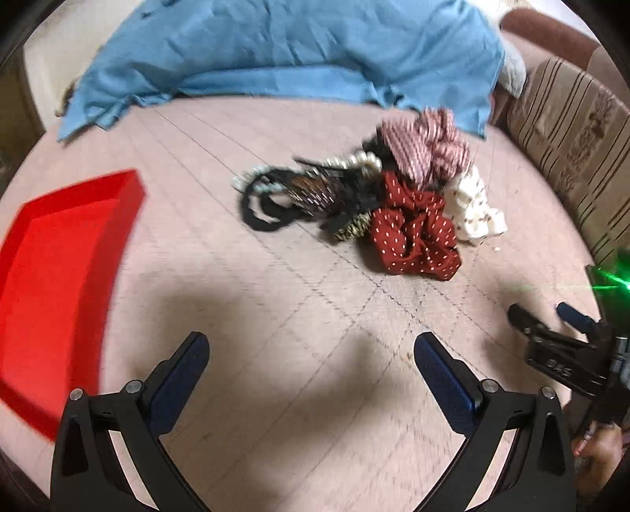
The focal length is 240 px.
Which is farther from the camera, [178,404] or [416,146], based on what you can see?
[416,146]

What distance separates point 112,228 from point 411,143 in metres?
0.251

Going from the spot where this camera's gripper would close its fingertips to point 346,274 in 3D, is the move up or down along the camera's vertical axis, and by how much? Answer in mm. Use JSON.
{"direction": "up", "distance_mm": 27}

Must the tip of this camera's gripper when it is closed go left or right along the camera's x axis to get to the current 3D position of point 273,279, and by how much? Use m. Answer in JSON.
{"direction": "left", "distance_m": 0.027}

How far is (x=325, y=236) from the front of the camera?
19.2 cm

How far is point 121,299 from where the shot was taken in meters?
0.142

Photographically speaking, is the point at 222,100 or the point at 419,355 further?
the point at 222,100

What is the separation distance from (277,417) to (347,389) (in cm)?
4.6

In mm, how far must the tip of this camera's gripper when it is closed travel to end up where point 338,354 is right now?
31

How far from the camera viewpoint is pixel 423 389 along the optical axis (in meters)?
0.134

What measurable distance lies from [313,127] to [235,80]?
0.213 m

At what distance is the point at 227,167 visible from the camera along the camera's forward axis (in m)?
0.223

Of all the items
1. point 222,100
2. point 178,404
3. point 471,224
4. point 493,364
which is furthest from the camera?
point 222,100

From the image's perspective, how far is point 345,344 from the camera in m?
0.148

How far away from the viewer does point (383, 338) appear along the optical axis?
0.153 meters

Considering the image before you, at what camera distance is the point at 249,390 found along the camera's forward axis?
0.414 ft

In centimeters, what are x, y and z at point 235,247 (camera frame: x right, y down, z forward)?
(-5.9, -1.2, 17.8)

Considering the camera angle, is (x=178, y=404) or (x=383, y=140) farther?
(x=383, y=140)

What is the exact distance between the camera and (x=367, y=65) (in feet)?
1.072

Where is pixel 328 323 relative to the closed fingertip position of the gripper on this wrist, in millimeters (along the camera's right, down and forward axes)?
(11, 4, 25)

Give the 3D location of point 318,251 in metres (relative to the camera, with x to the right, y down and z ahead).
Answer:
(0.005, -0.009, 0.184)

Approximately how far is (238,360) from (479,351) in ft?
0.588

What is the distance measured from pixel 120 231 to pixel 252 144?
0.171 m

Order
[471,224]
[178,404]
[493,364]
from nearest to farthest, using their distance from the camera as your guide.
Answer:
[178,404] → [493,364] → [471,224]

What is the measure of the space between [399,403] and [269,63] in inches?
19.80

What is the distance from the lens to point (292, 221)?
0.194 metres

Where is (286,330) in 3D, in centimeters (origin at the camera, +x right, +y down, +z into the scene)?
(-1.6, 4.2, 15.0)
